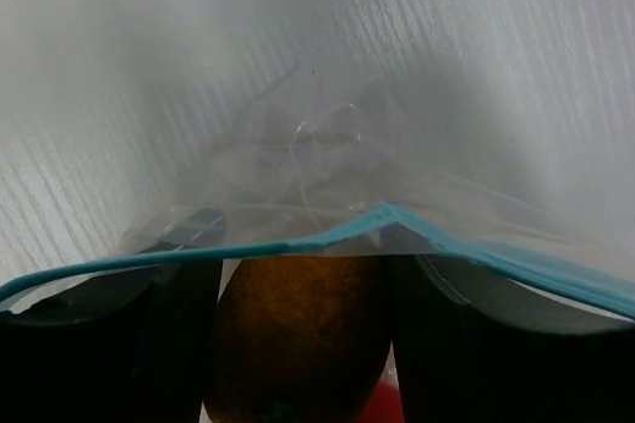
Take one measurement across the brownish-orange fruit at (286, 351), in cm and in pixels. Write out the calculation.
Physical size ≈ 4.2 cm
Endpoints: (211, 351), (387, 351)
Apparent size = 387 - 211 = 176 px
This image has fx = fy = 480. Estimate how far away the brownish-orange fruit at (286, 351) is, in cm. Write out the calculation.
Distance from the camera = focal length · physical size / apparent size = 480 · 4.2 / 176 = 11.5 cm
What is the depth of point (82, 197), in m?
0.158
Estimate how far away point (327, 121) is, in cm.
16.0
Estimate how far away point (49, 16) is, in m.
0.146
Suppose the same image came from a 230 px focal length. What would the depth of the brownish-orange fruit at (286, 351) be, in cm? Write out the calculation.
Distance from the camera = focal length · physical size / apparent size = 230 · 4.2 / 176 = 5.5 cm
